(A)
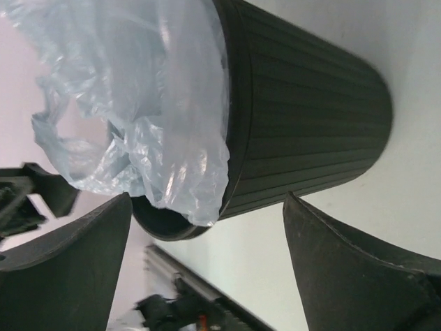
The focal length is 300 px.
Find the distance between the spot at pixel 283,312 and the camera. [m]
0.516 m.

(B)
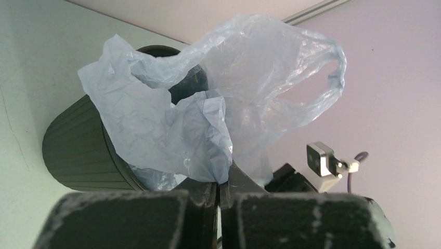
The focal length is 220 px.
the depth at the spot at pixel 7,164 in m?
0.363 m.

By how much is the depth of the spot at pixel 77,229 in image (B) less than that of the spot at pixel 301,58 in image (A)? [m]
0.203 m.

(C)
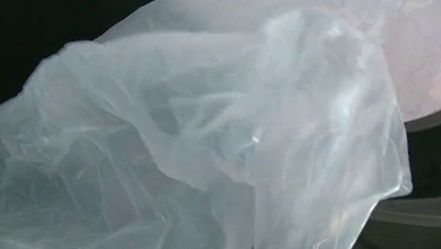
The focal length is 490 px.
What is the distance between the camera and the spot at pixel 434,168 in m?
0.253 m.

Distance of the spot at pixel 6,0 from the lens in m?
0.260 m.

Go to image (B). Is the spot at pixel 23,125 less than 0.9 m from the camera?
Yes.

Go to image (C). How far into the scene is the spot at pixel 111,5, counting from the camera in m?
0.332 m.

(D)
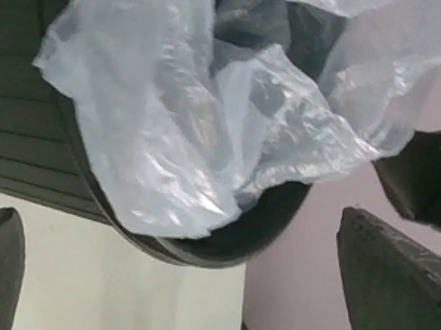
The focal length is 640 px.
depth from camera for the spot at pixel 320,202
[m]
0.923 m.

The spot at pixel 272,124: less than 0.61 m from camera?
Yes.

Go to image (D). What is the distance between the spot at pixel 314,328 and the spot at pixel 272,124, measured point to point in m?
0.712 m.

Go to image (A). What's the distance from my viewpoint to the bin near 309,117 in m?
0.241 m.

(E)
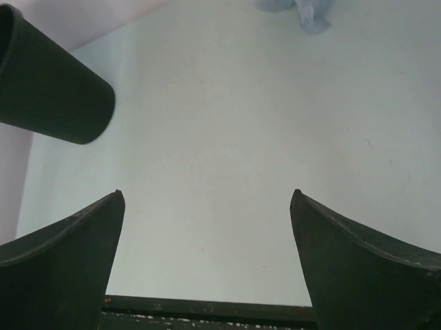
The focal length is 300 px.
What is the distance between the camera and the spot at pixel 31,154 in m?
0.865 m.

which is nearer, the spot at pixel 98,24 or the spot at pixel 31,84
The spot at pixel 31,84.

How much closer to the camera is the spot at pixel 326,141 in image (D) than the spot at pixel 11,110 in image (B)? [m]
0.075 m.

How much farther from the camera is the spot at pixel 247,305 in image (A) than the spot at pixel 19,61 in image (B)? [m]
0.185 m.

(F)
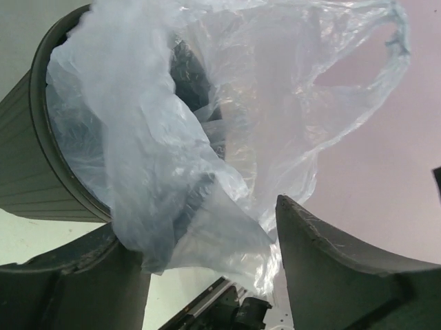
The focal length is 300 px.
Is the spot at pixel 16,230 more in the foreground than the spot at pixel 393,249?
Yes.

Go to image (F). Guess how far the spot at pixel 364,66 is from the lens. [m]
0.737 m.

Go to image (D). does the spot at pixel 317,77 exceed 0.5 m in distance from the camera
No.

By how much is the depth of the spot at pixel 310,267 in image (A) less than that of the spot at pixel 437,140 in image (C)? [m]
0.140 m.

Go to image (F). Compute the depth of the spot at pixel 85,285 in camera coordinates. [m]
0.068 m.

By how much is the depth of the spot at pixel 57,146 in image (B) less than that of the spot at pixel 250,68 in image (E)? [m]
0.239 m.

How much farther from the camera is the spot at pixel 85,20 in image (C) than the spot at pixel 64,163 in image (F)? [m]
0.111 m.

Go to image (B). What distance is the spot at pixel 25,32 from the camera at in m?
0.419 m.

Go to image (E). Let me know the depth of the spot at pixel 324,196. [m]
0.469 m.

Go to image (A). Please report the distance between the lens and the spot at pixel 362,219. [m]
0.399 m.

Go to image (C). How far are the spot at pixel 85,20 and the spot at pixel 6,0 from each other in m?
0.077 m.

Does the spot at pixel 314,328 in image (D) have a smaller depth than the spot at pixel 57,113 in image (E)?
No.

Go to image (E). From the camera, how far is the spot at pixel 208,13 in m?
0.684 m.

